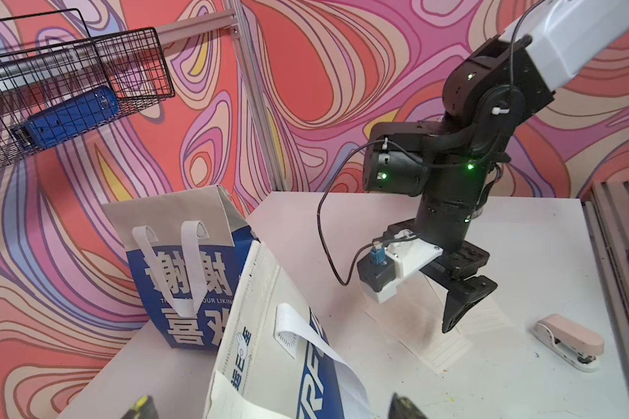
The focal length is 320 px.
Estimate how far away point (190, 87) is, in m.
0.74
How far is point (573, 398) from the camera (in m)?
0.36
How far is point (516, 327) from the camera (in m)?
0.44
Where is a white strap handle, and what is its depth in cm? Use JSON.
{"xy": [192, 228], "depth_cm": 41.2}
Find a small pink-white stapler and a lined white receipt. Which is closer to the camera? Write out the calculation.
Small pink-white stapler: pixel (566, 336), depth ≈ 38.3 cm
Lined white receipt: pixel (409, 316), depth ≈ 50.0 cm
Compare the depths: 38.3 < 50.0
Closer: small pink-white stapler
